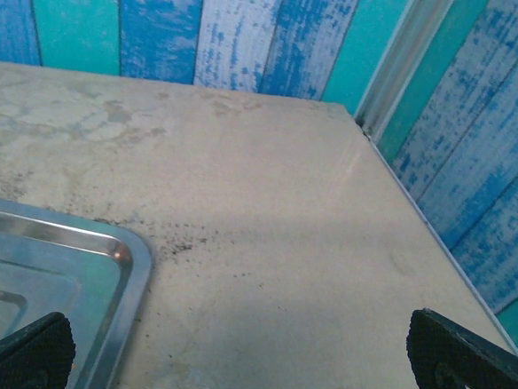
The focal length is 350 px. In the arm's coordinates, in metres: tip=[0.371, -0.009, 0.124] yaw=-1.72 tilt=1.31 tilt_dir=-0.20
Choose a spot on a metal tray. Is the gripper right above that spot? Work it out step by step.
Metal tray: at (26, 262)
Where the gripper would land: below the image
Offset right in the image ≈ -0.121 m
Offset up in the image ≈ 0.095 m
Image right, in the arm's axes = (cos(yaw), sin(yaw)) = (cos(-1.72), sin(-1.72)) = (-0.149, -0.989)
Image up, in the arm's axes = (-sin(yaw), cos(yaw)) = (0.989, -0.149)
Move = offset right × image right + offset up × image up = -0.121 × (-0.149, -0.989) + 0.095 × (0.989, -0.149) = (0.112, 0.106) m
Goal = tip + move = (0.371, -0.009) + (0.112, 0.106) = (0.483, 0.097) m
Length of the move = √(0.112² + 0.106²) = 0.154 m
Lined up (within 0.02 m)? 0.154 ≥ 0.02, so no
